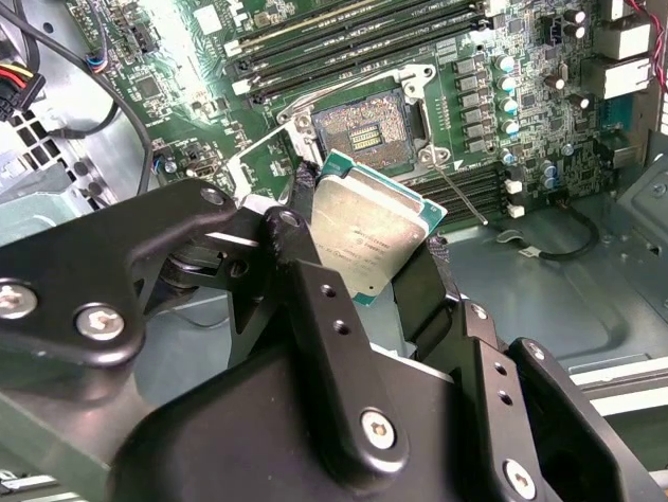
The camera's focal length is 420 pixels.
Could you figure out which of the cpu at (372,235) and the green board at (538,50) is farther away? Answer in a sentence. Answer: When the cpu at (372,235) and the green board at (538,50) are compared by camera distance, the farther is the green board.
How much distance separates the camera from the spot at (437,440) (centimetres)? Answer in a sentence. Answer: Along the camera's viewing axis, the spot at (437,440) is 7.6 centimetres out.
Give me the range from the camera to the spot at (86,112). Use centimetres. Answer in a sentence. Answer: The spot at (86,112) is at a depth of 28.0 centimetres.
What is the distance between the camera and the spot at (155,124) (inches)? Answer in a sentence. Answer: The spot at (155,124) is at a depth of 10.8 inches.
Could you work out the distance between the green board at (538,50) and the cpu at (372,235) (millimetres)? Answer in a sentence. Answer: The distance of the green board at (538,50) from the cpu at (372,235) is about 190 millimetres.
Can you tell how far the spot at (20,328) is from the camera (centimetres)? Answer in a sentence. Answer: The depth of the spot at (20,328) is 5.7 centimetres.
